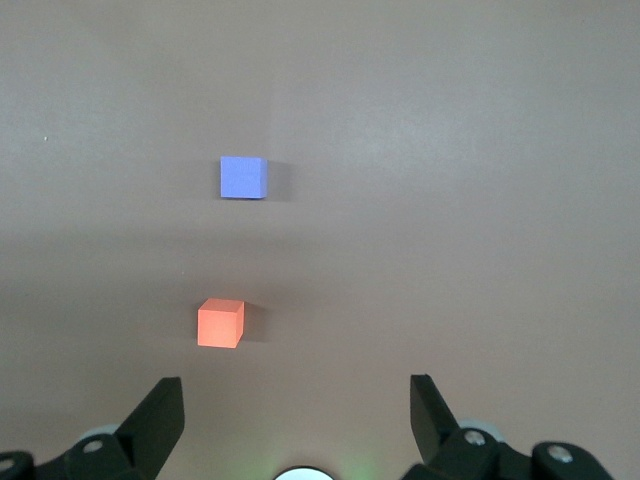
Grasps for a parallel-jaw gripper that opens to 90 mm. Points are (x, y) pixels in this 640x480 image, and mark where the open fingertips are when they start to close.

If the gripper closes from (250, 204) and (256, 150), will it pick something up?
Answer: Yes

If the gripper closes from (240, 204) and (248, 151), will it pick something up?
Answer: Yes

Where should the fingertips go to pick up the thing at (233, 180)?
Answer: [[243, 206], [249, 148]]

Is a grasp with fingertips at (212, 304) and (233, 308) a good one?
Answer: No

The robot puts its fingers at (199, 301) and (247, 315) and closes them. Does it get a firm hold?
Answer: Yes

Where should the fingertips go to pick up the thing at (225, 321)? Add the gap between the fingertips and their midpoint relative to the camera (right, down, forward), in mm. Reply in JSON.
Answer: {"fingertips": [[195, 321], [248, 320]], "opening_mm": 90, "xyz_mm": [-167, 133, 645]}

